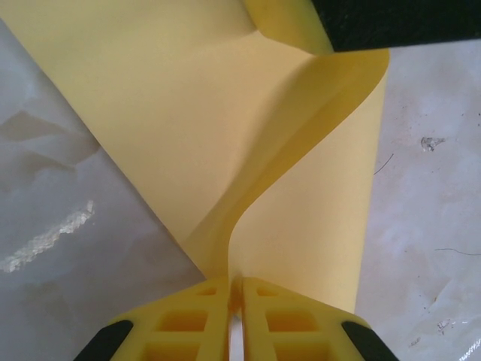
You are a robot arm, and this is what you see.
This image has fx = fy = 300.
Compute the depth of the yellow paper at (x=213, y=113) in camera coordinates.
0.090 m

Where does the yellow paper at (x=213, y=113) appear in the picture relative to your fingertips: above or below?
above

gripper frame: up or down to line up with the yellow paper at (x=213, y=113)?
up

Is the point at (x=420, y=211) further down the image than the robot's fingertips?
no

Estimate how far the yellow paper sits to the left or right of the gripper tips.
left 0.008 m

